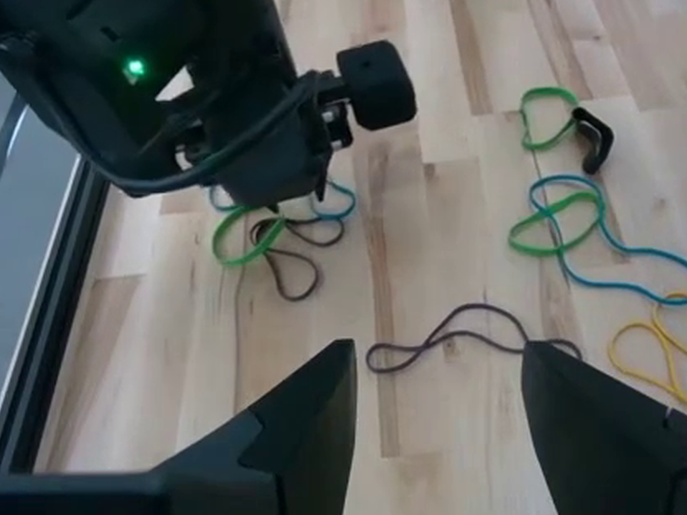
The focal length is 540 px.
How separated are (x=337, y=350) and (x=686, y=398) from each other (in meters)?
0.283

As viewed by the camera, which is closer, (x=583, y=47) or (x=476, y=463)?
(x=476, y=463)

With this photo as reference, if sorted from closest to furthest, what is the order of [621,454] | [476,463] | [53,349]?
[621,454] < [476,463] < [53,349]

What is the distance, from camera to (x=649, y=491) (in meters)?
0.059

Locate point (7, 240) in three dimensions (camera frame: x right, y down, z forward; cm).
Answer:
(-109.9, -5.5, 185.6)

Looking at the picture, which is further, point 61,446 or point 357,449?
point 61,446

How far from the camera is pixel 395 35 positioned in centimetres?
51.5

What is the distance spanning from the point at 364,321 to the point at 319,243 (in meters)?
0.075

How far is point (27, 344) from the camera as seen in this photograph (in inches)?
15.54

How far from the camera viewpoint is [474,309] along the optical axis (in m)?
0.350

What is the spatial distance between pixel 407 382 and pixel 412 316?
4.6 cm

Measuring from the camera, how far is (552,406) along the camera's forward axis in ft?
0.283

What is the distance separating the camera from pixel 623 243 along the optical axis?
0.350 meters

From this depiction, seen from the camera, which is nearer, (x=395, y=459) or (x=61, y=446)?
(x=395, y=459)

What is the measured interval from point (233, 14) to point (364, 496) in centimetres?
26.6

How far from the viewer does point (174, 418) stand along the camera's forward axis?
35.8cm

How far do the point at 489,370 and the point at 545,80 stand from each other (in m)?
0.264

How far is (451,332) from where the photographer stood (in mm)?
345

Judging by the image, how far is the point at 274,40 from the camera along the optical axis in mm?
286

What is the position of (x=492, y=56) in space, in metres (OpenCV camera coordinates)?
(0.134, -0.179, 0.471)

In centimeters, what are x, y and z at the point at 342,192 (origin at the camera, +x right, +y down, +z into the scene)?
(0.0, -5.1, 42.6)

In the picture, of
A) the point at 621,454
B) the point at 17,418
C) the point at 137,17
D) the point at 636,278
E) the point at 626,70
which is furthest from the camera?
the point at 626,70

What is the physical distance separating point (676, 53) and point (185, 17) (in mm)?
403
